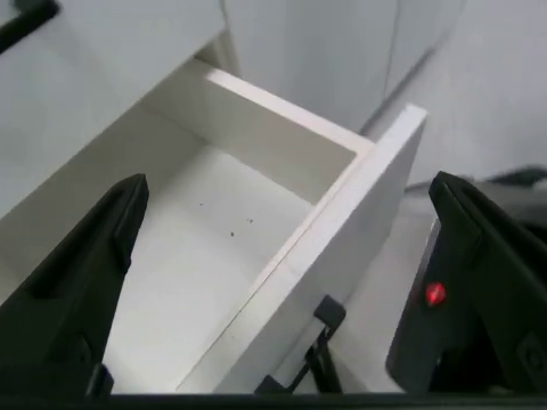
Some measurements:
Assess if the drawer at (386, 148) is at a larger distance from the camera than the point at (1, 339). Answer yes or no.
yes
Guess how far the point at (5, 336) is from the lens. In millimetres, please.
About 68 millimetres from the camera.
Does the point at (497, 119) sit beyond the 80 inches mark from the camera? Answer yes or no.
no
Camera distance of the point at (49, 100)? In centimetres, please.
About 27 centimetres.
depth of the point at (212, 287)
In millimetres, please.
Its depth is about 412 millimetres.
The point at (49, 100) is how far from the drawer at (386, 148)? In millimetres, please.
It's about 252 millimetres.
